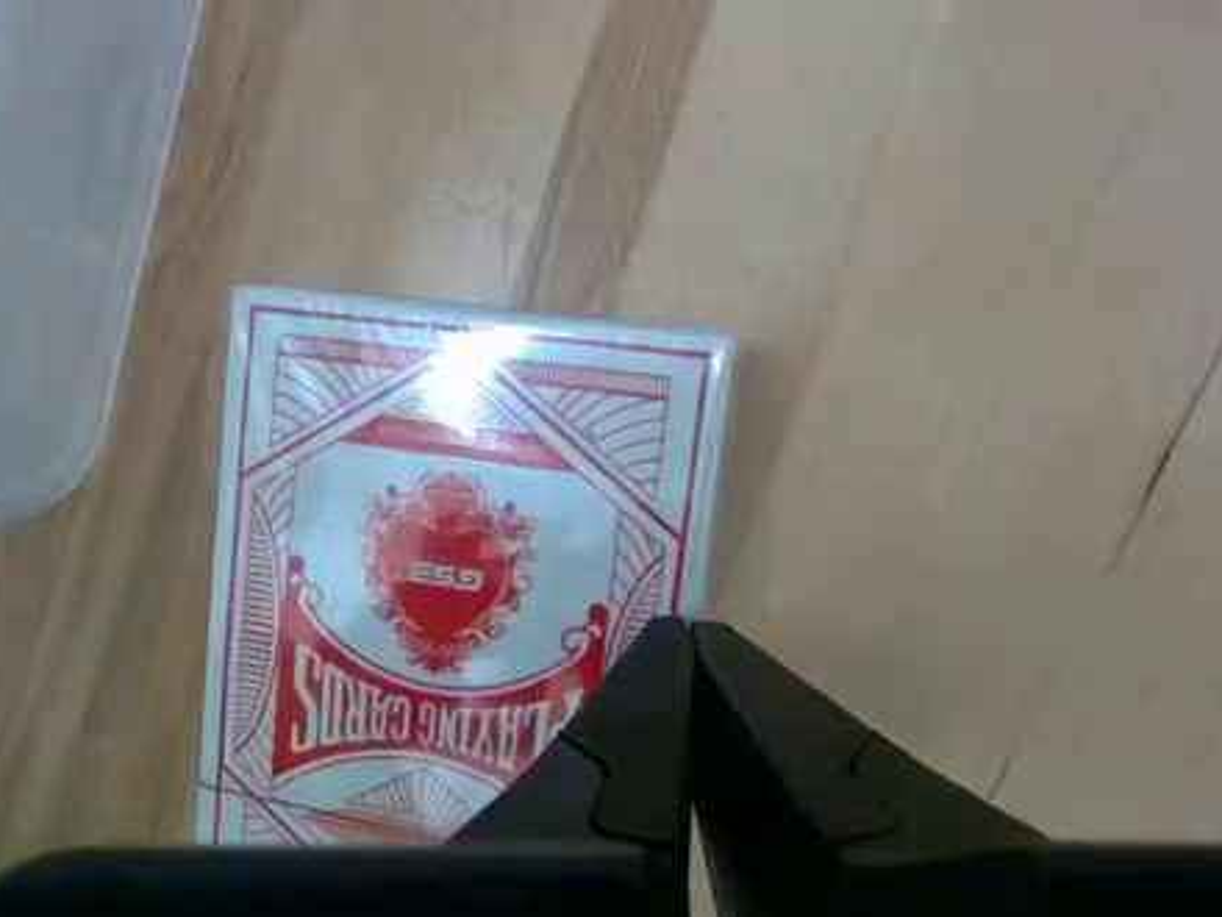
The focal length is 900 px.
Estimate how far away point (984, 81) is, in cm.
11.6
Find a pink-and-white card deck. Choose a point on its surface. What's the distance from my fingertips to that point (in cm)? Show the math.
Where the fingertips would meet: pixel (694, 666), depth ≈ 11.0 cm
Pink-and-white card deck: pixel (473, 448), depth ≈ 12.3 cm
Ahead = object depth - fingertip depth = 12.3 - 11.0 = 1.3 cm
Right of the fingertips ≈ -2.9 cm
Down from the fingertips ≈ -2.7 cm
Straight-line distance = √(ahead² + right² + down²) = √(1.3² + (-2.9)² + (-2.7)²) = 4.2 cm
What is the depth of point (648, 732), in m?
0.07
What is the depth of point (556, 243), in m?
0.13
